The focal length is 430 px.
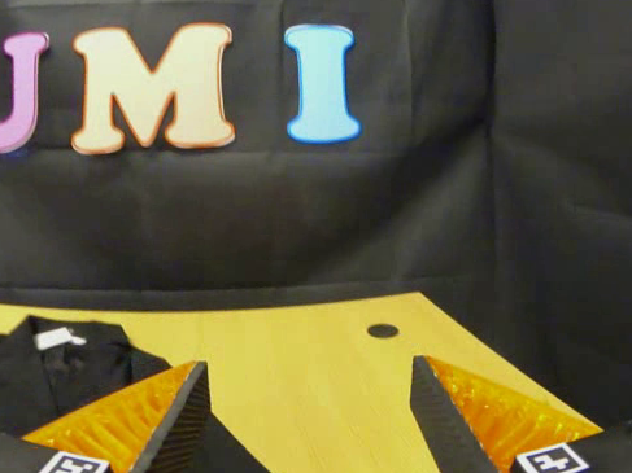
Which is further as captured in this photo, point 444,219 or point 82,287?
point 444,219

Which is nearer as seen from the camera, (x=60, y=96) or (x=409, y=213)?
(x=60, y=96)

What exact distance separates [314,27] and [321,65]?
10.4cm

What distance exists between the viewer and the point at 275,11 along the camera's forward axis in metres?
0.829

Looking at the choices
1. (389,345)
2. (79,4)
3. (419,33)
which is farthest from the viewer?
(419,33)

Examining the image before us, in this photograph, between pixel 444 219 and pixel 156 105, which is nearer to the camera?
pixel 156 105

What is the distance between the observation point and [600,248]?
0.740m

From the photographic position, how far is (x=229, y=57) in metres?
0.828

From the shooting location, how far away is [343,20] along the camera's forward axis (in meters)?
0.862

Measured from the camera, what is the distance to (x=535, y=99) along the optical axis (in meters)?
0.847

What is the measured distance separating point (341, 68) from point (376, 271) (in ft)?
1.780

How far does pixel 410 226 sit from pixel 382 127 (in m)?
0.275

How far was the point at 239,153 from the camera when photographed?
87.0cm

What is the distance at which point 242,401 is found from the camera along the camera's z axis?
0.486 meters

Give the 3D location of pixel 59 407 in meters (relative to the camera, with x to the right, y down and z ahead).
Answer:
(-0.296, 0.235, 0.397)

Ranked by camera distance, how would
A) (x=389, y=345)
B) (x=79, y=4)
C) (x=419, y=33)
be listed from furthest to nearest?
(x=419, y=33), (x=79, y=4), (x=389, y=345)

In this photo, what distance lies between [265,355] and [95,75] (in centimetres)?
72.2

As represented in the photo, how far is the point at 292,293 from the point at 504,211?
565 millimetres

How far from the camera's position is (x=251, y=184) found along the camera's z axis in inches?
35.10

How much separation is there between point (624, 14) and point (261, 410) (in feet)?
3.285

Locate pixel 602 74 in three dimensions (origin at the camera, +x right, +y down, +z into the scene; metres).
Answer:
(0.587, -0.356, 0.666)

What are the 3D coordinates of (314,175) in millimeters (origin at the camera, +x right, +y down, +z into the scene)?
(-1, -150, 915)

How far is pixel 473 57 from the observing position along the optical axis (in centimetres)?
93.3
